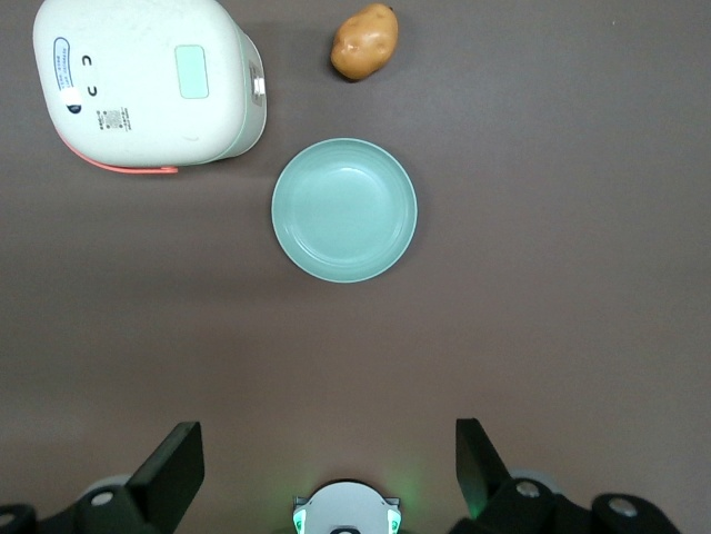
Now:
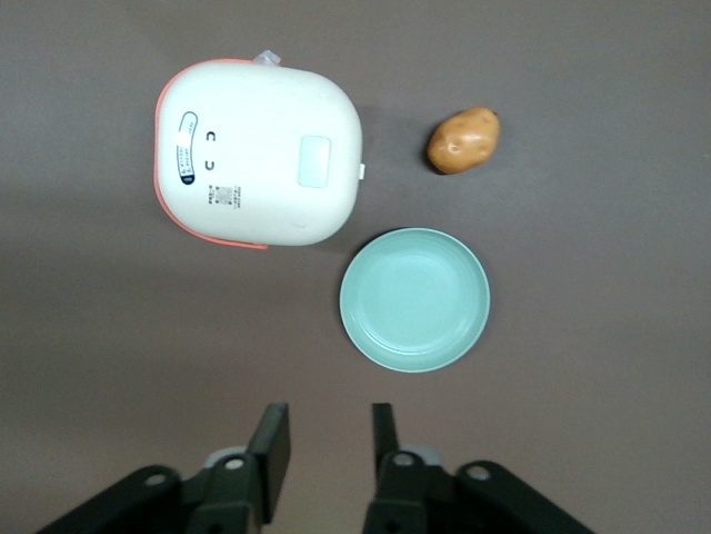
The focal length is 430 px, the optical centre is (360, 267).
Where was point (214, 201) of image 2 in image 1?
[106, 127]
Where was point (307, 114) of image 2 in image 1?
[174, 23]
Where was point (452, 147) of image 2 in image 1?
[351, 48]
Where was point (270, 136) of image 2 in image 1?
[144, 51]
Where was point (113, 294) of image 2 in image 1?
[60, 248]
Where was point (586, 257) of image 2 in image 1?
[507, 146]
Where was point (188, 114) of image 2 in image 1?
[58, 40]
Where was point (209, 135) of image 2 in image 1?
[84, 59]
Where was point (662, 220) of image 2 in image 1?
[578, 98]
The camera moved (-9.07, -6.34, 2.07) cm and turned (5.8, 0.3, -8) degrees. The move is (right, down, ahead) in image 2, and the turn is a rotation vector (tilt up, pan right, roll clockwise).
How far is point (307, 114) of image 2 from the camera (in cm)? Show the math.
Match in image 1: (174, 23)
Lens distortion: small
Without the rotation = (174, 23) rotated by (-5.8, -0.3, 8) degrees = (212, 55)
Disparity in x = 212 − 307 = -95 px
Pixels from centre = 212 − 360 = -148 px
Depth = (focal length × move right − pixels from centre × move ahead) ÷ disparity = (430 × (-9.07) − (-148) × 2.07) ÷ (-95) = (-3900.1 − (-306.36)) ÷ (-95) = -3593.74 ÷ (-95) = 37.8 cm
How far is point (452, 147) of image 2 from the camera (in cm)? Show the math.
Match in image 1: (351, 48)
Lens distortion: small
Without the rotation = (351, 48) rotated by (-5.8, -0.3, 8) degrees = (375, 101)
Disparity in x = 375 − 452 = -77 px
Pixels from centre = 375 − 360 = 15 px
Depth = (focal length × move right − pixels from centre × move ahead) ÷ disparity = (430 × (-9.07) − 15 × 2.07) ÷ (-77) = (-3900.1 − 31.05) ÷ (-77) = -3931.15 ÷ (-77) = 51.1 cm
